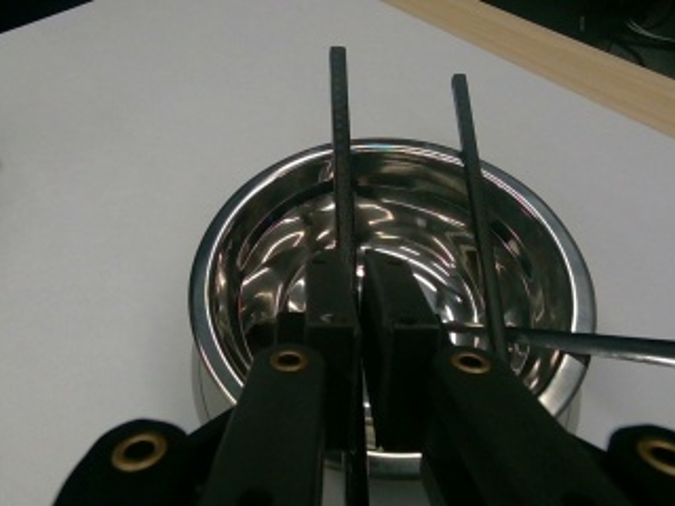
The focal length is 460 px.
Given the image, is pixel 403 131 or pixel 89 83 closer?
pixel 403 131

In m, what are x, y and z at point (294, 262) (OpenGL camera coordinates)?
(-0.019, -0.004, -0.200)

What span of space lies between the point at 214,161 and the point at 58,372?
0.466 ft

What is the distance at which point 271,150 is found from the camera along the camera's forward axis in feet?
0.91

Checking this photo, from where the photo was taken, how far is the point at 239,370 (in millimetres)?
144

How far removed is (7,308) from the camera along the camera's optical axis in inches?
8.31

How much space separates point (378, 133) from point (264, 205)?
0.408 feet

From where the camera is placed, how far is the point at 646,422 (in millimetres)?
187

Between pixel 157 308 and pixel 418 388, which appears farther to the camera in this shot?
pixel 157 308

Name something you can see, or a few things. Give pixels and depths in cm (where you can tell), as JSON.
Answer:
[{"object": "thin black chopstick", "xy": [340, 138]}, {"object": "thin silver rod", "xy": [663, 355], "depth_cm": 13.0}, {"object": "shiny steel bowl", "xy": [209, 262], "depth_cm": 16.6}]

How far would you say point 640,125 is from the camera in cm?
29.0

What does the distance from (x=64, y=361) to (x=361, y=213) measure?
14.9cm

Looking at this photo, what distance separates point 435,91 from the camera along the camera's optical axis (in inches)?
12.25

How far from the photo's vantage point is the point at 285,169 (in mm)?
194

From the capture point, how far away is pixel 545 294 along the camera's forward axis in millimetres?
170

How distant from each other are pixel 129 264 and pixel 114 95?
0.508ft

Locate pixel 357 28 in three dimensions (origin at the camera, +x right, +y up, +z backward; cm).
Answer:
(1.5, 17.7, -36.2)

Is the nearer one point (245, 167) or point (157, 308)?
point (157, 308)
